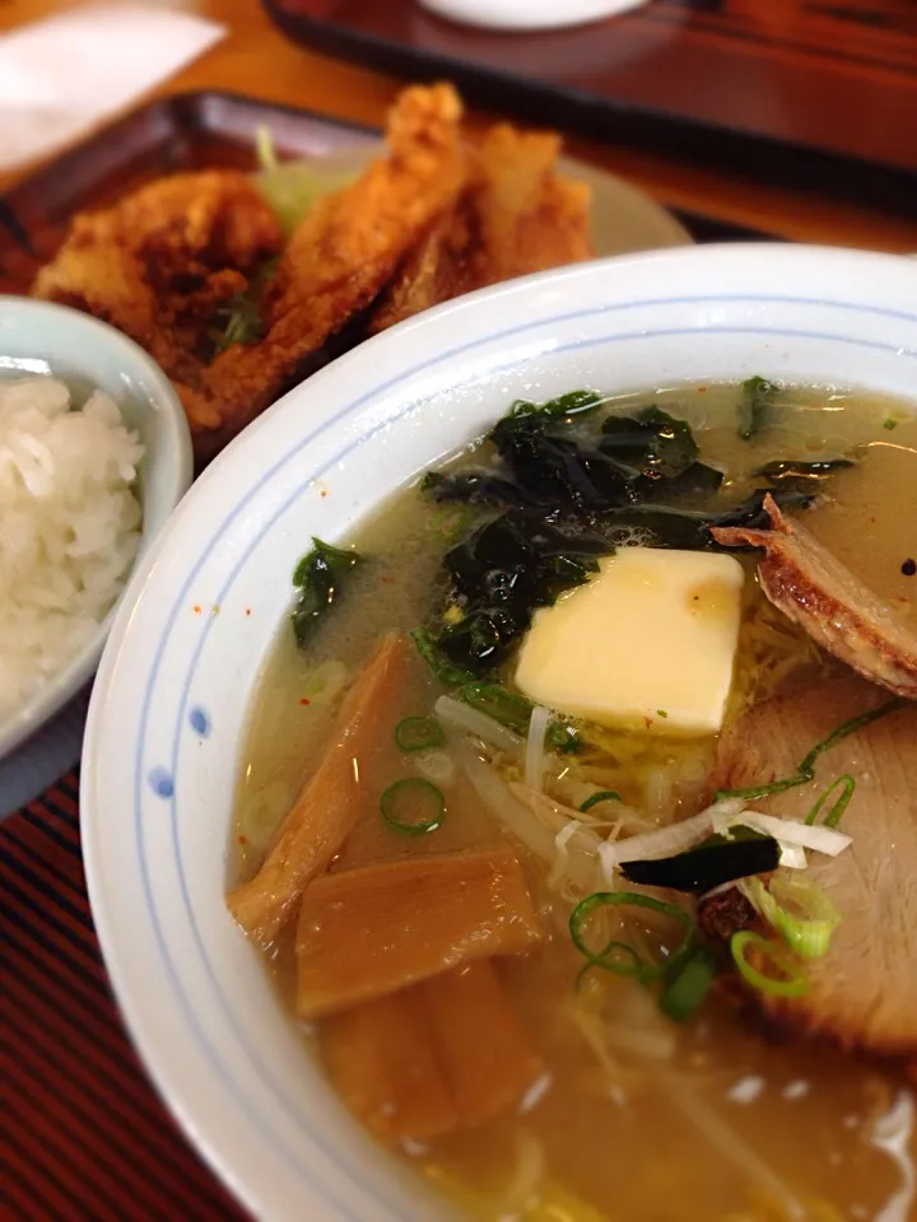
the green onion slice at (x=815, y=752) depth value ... 21.2 centimeters
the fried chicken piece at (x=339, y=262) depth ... 29.1 centimeters
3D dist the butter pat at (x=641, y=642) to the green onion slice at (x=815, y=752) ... 3.2 centimeters
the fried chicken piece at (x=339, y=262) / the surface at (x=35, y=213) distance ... 11.6 centimeters
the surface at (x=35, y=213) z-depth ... 36.4 centimeters
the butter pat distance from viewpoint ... 22.6 centimeters
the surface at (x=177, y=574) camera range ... 21.2 centimeters
